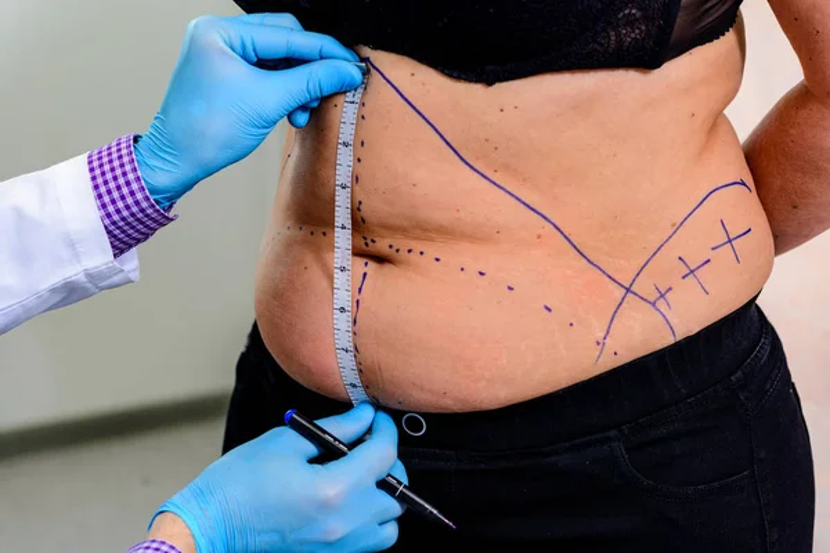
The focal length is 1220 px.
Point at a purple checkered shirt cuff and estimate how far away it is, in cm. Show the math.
Location: (123, 197)
Edge pixels: (108, 144), (139, 244)
Apparent size = sqrt((139 - 108)**2 + (244 - 144)**2) = 105 px
Actual size ~ 6.6 cm
Distance = focal length * actual size / apparent size = 1220 * 6.6 / 105 = 76.7 cm
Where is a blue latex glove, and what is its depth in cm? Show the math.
Location: (235, 97)
Edge pixels: (141, 169), (327, 36)
Apparent size = sqrt((327 - 141)**2 + (169 - 36)**2) = 229 px
Actual size ~ 14.0 cm
Distance = focal length * actual size / apparent size = 1220 * 14.0 / 229 = 74.6 cm
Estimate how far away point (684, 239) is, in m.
0.75
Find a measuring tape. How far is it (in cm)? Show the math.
Location: (346, 250)
Edge pixels: (346, 96), (354, 402)
Apparent size = sqrt((354 - 346)**2 + (402 - 96)**2) = 306 px
Actual size ~ 19.1 cm
Distance = focal length * actual size / apparent size = 1220 * 19.1 / 306 = 76.2 cm
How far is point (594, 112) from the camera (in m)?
0.72
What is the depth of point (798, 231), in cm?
85.8
